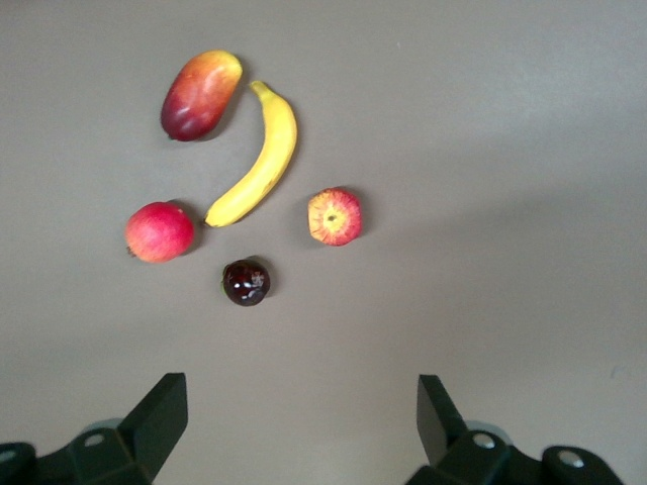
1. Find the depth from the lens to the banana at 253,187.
48.2 centimeters
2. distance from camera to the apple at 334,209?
45.7 centimeters
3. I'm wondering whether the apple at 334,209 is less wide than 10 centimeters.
yes
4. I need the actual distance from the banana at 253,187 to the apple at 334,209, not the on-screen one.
10.7 centimeters
